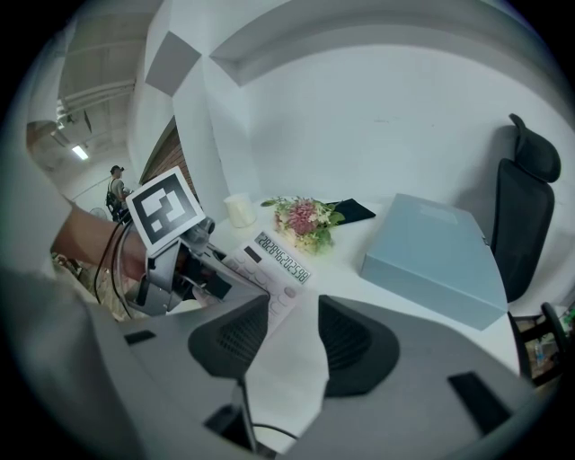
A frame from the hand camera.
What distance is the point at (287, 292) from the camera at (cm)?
About 17.6 cm.
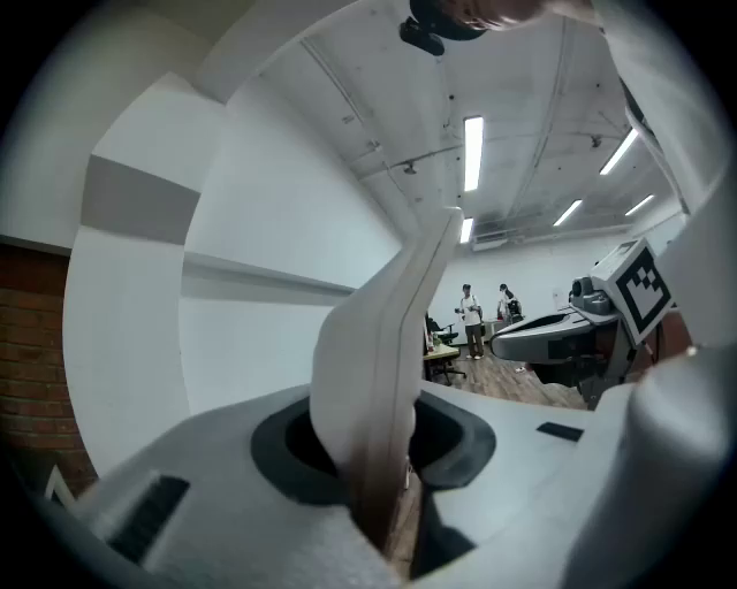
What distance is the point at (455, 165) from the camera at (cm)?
About 221.2 cm.
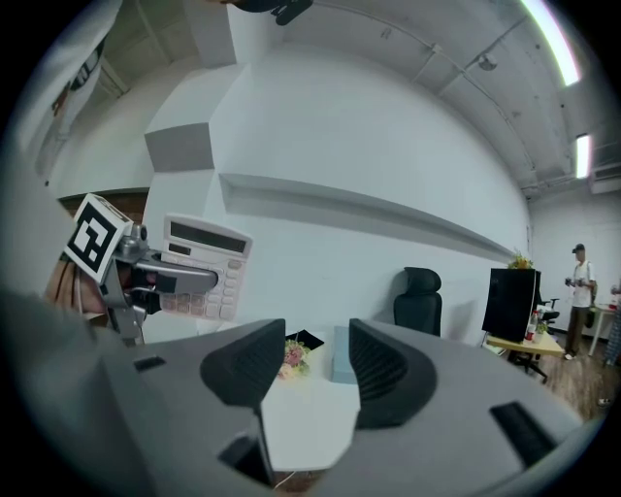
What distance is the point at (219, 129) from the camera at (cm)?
About 46.7 cm.
